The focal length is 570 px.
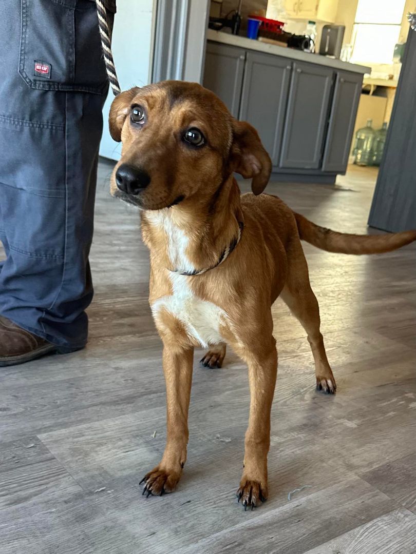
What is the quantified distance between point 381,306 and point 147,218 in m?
1.87

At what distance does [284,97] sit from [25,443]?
5.92 meters

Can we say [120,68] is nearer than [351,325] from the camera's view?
No

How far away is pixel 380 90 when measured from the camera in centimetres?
1126

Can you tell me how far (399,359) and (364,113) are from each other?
9628 mm

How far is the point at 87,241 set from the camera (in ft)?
6.49

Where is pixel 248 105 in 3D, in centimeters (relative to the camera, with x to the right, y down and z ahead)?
(45, -194, 639)

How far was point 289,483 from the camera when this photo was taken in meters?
1.46

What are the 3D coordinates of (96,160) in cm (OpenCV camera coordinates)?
(-40, -42, 202)

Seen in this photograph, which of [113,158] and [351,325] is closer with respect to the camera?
[351,325]

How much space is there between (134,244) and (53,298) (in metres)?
1.57

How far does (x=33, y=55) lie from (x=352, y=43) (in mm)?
11403

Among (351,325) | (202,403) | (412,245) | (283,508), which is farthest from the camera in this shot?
(412,245)

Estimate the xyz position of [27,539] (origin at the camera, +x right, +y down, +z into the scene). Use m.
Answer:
(-0.38, 0.55, 1.19)

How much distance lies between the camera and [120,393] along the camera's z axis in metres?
1.83

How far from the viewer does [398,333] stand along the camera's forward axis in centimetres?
258

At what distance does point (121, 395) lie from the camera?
182 centimetres

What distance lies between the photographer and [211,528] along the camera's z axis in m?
1.27

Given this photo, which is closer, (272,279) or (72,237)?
(272,279)

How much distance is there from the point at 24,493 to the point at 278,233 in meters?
1.00

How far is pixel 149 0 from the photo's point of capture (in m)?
4.96

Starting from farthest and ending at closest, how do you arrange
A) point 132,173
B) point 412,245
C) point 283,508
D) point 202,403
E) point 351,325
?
point 412,245
point 351,325
point 202,403
point 283,508
point 132,173

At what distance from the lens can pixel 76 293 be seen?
1970mm
